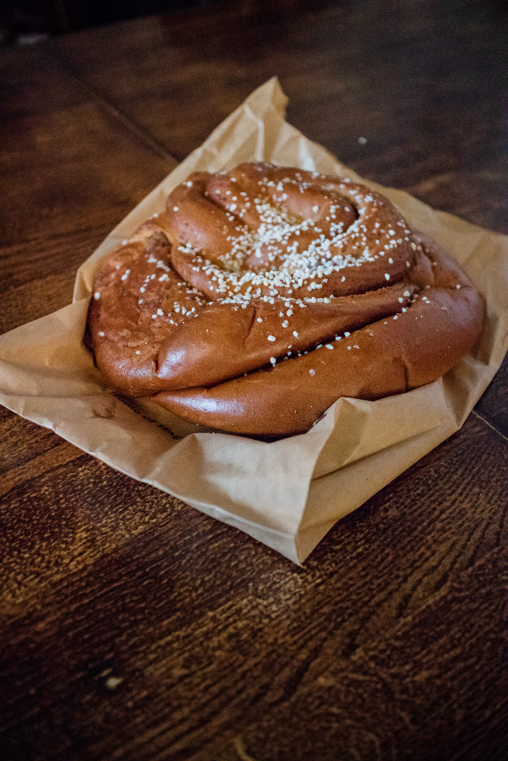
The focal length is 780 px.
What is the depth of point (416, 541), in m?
0.367
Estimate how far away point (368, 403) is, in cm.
38.7
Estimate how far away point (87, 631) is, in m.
0.339
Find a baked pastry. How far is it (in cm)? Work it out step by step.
Location: (277, 303)
Edge pixels: (88, 312), (478, 294)
Apparent size = √((478 − 88)² + (312 − 294)²) = 390 px
Actual size ≈ 21.0 cm
Distance from the camera = focal length × actual size / apparent size = 780 × 21.0 / 390 = 42.0 cm
